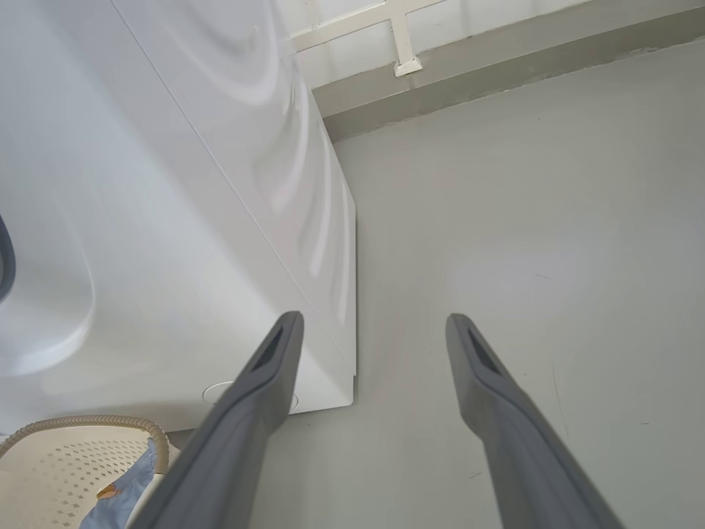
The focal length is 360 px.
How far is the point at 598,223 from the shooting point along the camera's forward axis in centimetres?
50.6

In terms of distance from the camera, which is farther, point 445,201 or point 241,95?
point 445,201

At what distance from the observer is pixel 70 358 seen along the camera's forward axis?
34.5 centimetres

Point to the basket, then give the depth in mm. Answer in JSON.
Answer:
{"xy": [62, 455], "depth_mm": 452}

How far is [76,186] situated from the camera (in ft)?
0.70

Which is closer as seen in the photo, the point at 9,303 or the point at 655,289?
the point at 9,303

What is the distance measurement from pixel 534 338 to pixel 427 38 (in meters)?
0.92

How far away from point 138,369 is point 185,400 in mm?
74

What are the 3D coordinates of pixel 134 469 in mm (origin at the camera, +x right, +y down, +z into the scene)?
(-226, 213, 380)

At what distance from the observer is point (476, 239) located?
567 mm

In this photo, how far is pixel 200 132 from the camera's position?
243mm

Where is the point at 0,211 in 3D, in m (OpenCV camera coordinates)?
(-0.240, -0.036, 0.247)

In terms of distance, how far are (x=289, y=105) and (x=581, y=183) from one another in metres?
0.47

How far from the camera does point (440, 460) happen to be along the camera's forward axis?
0.37 metres

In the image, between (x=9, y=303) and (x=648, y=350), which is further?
(x=648, y=350)

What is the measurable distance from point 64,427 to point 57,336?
153 mm

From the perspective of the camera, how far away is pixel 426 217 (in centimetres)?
63.9

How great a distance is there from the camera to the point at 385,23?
884 millimetres
